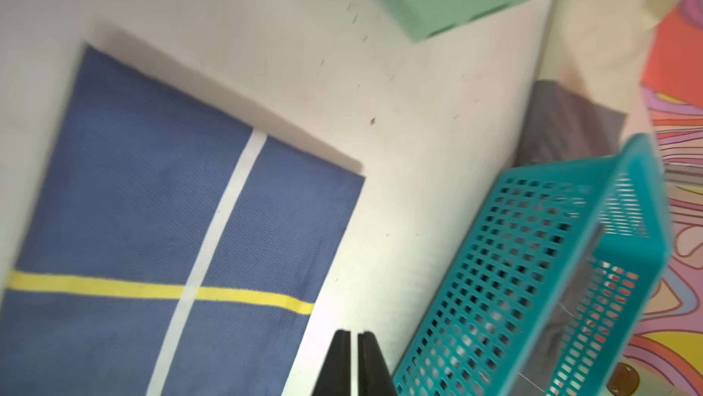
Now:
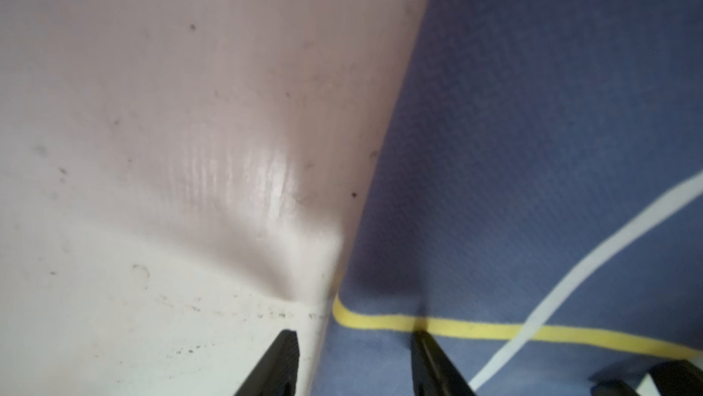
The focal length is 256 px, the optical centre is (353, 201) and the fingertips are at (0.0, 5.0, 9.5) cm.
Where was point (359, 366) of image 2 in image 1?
[32, 340]
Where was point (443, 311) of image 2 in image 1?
[110, 272]
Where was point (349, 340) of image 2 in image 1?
[20, 308]
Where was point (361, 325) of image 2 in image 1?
[33, 287]
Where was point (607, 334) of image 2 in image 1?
[249, 292]
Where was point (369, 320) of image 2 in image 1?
[41, 280]
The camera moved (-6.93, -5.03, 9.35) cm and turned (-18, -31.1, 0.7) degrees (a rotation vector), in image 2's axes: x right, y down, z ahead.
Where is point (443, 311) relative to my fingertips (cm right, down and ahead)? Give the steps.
Same point in image 1: (110, 272)
Lens distortion: small
With the camera's turn undone = (110, 272) rotated by (18, 31.1, -0.7) degrees = (301, 182)
Parallax in x = 301 - 443 = -142 px
Pixels from centre = 301 - 353 = -52 px
Depth = (focal length * move right - pixels from centre * move ahead) / parallax = (256 * (-6.93) - (-52) * 9.35) / (-142) = (-1774.08 - (-486.2)) / (-142) = -1287.88 / (-142) = 9.1 cm
Right of the camera ~ 3.2 cm
Down from the camera ~ 3.6 cm
From the fingertips = (right, down, depth) - fingertips = (3.2, 3.6, 9.1) - (0.0, 5.0, 9.5) = (3.2, -1.4, -0.4) cm
Between the fingers? maybe
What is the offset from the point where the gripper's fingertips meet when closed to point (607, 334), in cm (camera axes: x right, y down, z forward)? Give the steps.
Same point in image 1: (249, 292)
Lens distortion: small
With the camera's turn undone = (249, 292) rotated by (18, 31.1, -0.7) degrees = (397, 204)
Parallax in x = 397 - 607 = -210 px
Pixels from centre = 397 - 353 = 44 px
Depth = (focal length * move right - pixels from centre * move ahead) / parallax = (256 * (-6.93) - 44 * 9.35) / (-210) = (-1774.08 - 411.4) / (-210) = -2185.48 / (-210) = 10.4 cm
Right of the camera ~ 10.4 cm
Down from the camera ~ 5.1 cm
From the fingertips = (right, down, depth) - fingertips = (10.4, 5.1, 10.4) - (0.0, 5.0, 9.5) = (10.4, 0.1, 0.9) cm
Between the fingers? no
